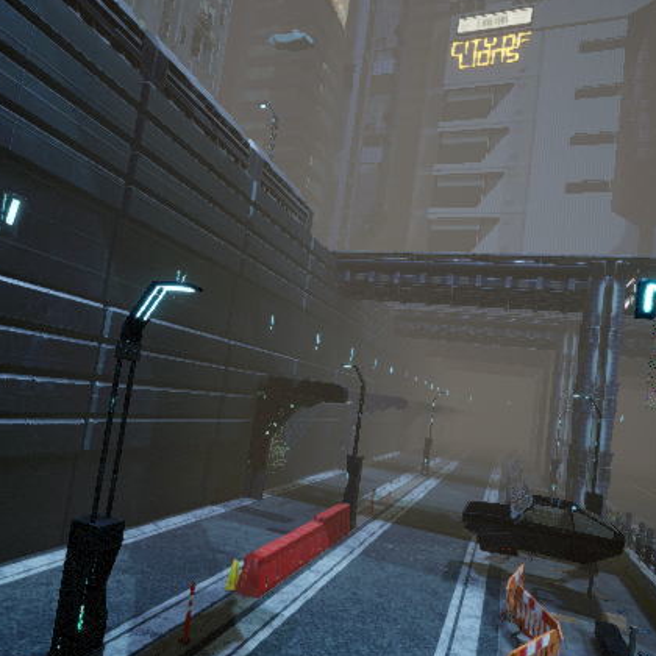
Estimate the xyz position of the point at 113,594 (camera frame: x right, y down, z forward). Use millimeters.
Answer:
(-4285, 5306, 9479)

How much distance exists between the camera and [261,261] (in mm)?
19484

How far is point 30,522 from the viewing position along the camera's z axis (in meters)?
10.6

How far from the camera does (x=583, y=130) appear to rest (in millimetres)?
63717

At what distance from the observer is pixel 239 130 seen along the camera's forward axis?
18.7 metres

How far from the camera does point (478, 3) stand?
71.8m

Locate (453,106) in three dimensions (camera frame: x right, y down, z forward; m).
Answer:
(16.82, -29.81, 70.35)

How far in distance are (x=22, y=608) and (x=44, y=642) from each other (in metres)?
1.31

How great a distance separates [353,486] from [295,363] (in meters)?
7.81

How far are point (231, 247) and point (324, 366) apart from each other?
12132 millimetres

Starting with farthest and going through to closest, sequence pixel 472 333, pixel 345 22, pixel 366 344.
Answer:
pixel 345 22
pixel 472 333
pixel 366 344

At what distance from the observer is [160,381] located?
46.7 ft

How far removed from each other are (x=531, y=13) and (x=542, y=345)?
2081 inches

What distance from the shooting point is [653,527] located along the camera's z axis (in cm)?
3298

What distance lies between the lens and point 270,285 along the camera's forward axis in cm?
2031

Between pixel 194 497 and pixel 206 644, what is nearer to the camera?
pixel 206 644

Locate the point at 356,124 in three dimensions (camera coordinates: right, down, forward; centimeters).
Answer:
(355, -2633, 6652)

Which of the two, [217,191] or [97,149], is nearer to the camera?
[97,149]

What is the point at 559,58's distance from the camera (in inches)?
2606

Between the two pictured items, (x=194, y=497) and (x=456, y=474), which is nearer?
(x=194, y=497)

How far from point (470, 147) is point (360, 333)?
152 feet

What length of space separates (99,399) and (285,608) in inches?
259

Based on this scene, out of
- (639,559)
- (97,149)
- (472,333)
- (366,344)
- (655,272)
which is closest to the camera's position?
(97,149)
